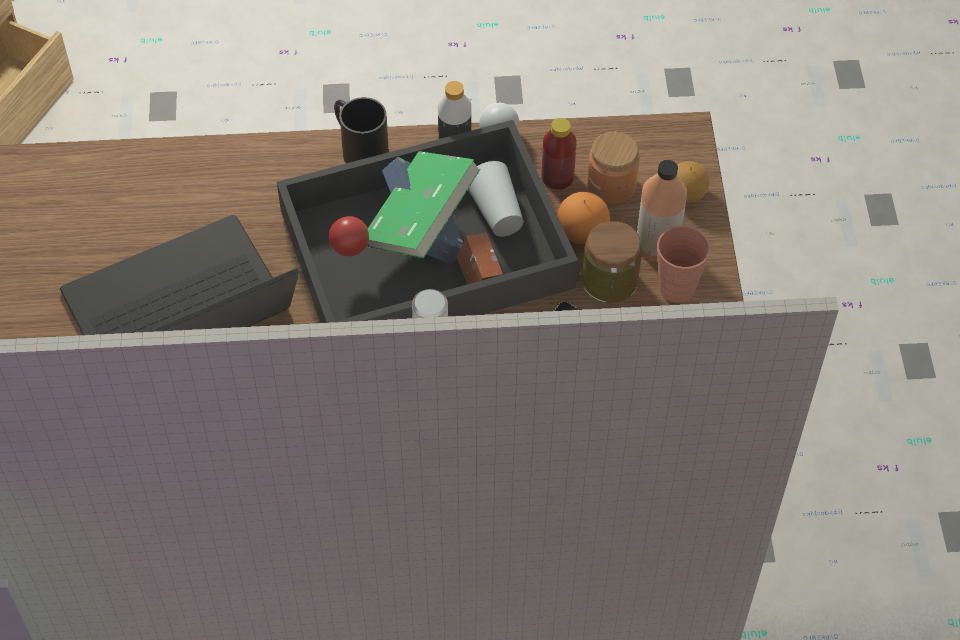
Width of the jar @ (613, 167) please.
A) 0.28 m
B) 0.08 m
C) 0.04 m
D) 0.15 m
B) 0.08 m

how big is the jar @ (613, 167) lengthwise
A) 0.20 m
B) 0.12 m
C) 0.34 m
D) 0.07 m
B) 0.12 m

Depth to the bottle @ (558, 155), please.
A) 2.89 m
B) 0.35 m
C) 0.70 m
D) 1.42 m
A) 2.89 m

